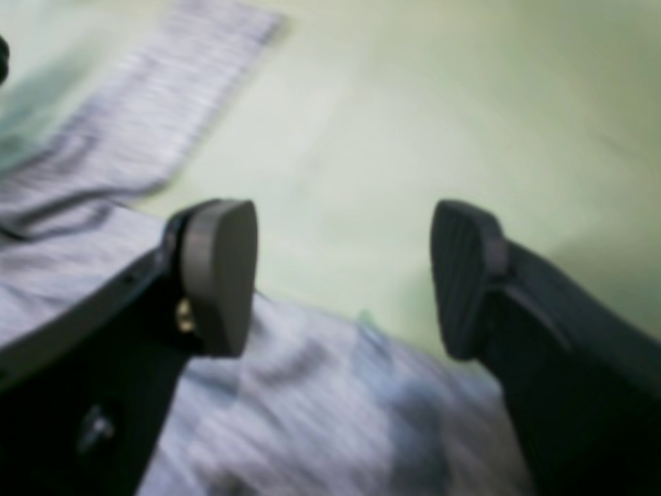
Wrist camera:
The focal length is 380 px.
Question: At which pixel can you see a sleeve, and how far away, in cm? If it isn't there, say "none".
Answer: 189,90, 27.0 cm

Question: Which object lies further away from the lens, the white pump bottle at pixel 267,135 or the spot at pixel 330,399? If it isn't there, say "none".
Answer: none

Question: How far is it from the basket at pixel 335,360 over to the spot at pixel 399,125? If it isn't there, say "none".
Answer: none

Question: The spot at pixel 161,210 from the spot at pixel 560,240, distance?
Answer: 22.8 cm

